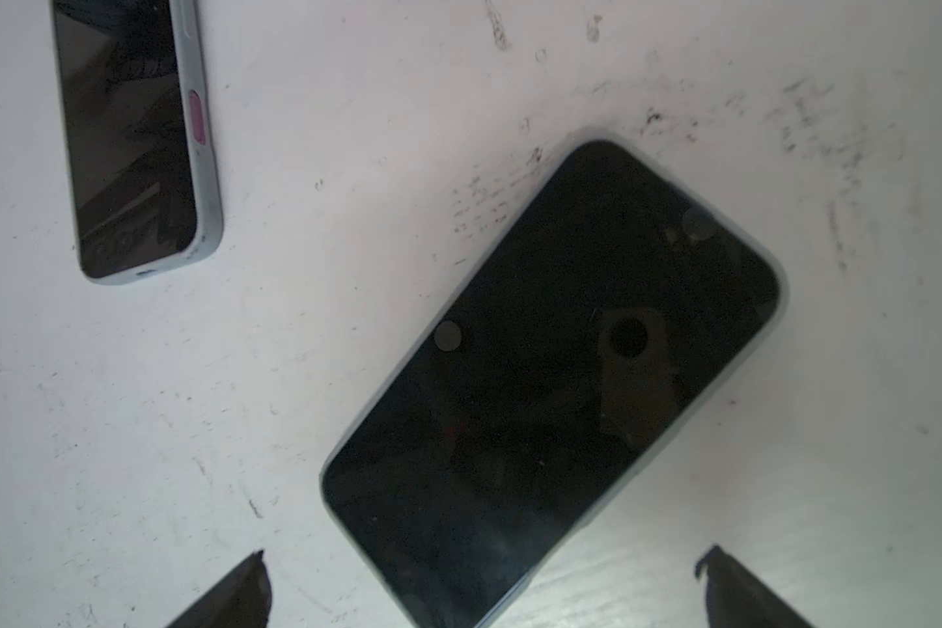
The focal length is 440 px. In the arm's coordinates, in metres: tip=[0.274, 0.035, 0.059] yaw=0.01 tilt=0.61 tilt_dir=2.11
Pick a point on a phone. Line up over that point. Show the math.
Phone: pixel (615, 304)
Going straight down, the gripper lands at: (534, 514)
Offset right in the image: about 0.024 m
Offset up in the image: about 0.060 m
Image right, in the arm's axes = (cos(yaw), sin(yaw)) = (cos(0.01), sin(0.01)) = (1.000, 0.010)
Image up, in the arm's axes = (-sin(yaw), cos(yaw)) = (-0.010, 1.000)
Move = offset right * image right + offset up * image up = 0.024 * (1.000, 0.010) + 0.060 * (-0.010, 1.000) = (0.023, 0.060) m
New position = tip + move = (0.274, 0.035) + (0.023, 0.060) = (0.297, 0.095) m
Length of the move = sqrt(0.023^2 + 0.060^2) = 0.064 m
Lined up before moving (within 0.02 m)? 0.064 >= 0.02, so no
